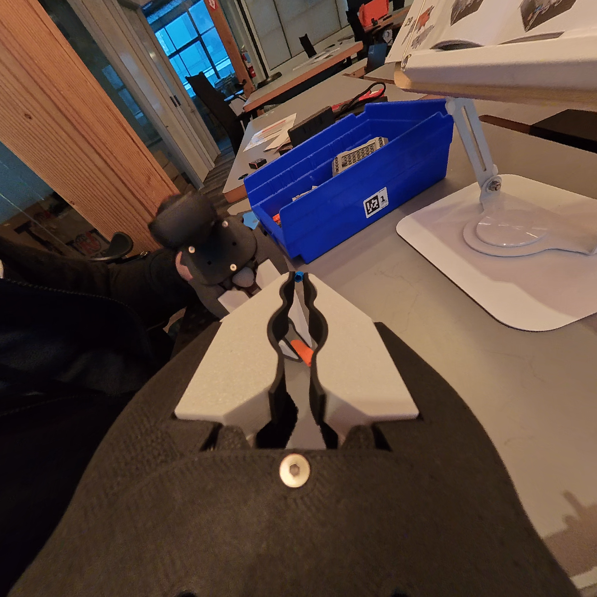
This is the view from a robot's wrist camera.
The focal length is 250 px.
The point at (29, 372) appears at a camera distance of 25 centimetres.
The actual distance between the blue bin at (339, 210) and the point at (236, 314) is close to 29 centimetres.
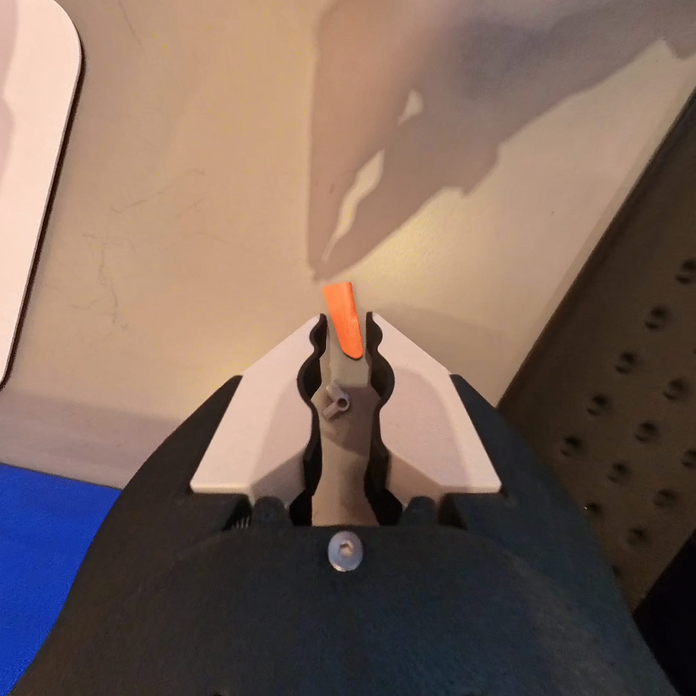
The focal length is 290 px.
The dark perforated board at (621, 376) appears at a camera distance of 13 centimetres.
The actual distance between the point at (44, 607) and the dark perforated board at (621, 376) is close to 22 centimetres.
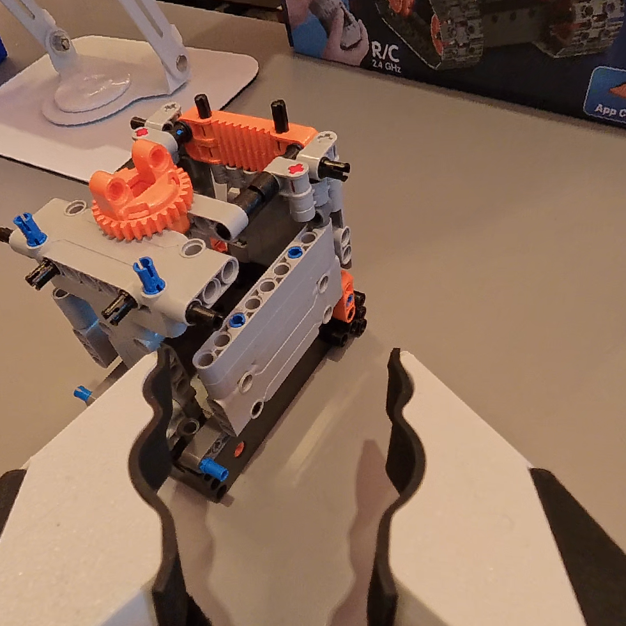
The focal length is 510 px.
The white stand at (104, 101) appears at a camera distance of 41 centimetres.
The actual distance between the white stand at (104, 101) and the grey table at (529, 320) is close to 34 centimetres.
